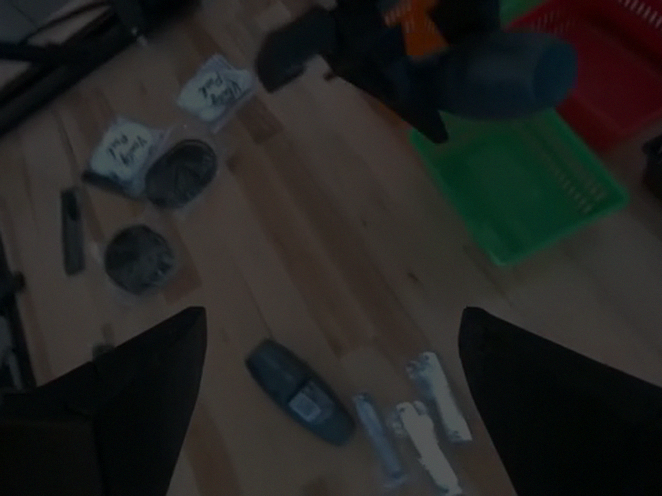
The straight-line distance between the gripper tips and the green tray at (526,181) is 39 cm.
